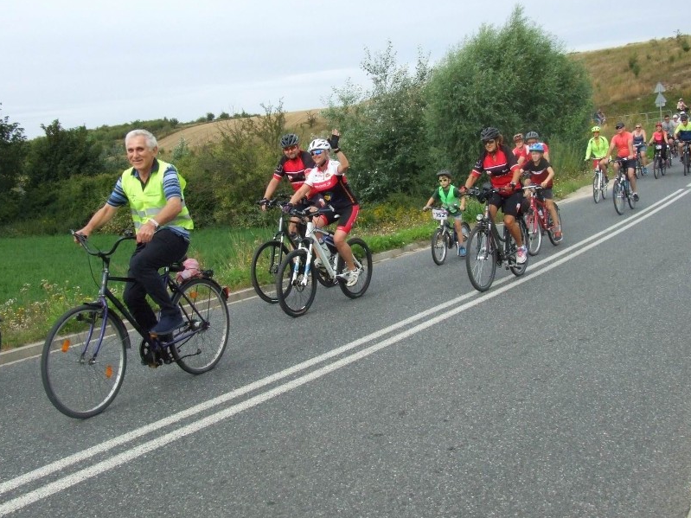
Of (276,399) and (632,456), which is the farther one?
(276,399)

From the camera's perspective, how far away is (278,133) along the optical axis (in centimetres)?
3914

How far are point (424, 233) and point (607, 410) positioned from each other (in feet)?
35.8

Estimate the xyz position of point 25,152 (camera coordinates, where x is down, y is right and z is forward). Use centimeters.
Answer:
(-915, -2752, 6370)

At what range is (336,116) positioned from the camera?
35445mm

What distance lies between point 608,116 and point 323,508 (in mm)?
71890

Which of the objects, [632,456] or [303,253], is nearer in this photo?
[632,456]

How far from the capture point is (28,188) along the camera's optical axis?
2428 inches

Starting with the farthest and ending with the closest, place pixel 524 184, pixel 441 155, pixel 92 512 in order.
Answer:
pixel 441 155 > pixel 524 184 > pixel 92 512

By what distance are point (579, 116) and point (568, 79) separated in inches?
74.9

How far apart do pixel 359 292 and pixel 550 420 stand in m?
4.96

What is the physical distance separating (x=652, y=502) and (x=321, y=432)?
6.61 feet

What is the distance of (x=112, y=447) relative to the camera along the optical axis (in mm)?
4736

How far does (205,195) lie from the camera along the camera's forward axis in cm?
4249

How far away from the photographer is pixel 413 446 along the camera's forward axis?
4500 mm

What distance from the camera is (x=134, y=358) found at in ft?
23.0

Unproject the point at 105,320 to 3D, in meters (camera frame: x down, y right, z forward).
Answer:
(0.45, -1.77, 5.45)

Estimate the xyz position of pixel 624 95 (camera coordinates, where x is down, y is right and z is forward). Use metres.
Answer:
(-16.95, 28.97, 76.74)

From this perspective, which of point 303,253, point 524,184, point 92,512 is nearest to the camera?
point 92,512

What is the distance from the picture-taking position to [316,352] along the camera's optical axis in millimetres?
6839

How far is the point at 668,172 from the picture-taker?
28.1 meters

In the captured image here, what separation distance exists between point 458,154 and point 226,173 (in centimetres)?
1362

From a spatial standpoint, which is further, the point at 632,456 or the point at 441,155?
the point at 441,155
